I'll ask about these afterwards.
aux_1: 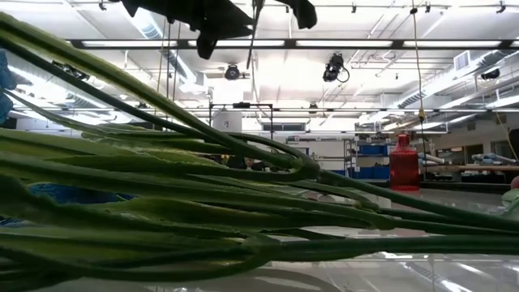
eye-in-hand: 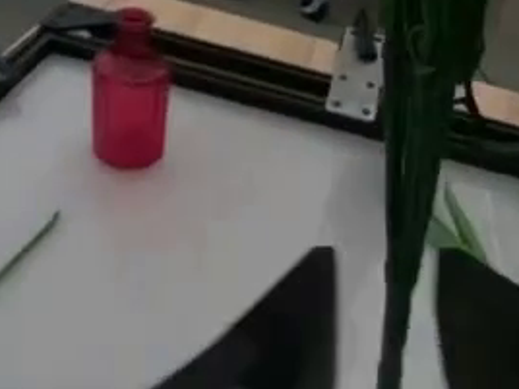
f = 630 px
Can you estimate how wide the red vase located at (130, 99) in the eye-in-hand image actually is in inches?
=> 2.2 inches
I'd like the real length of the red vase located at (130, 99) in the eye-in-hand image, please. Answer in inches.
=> 5.1 inches
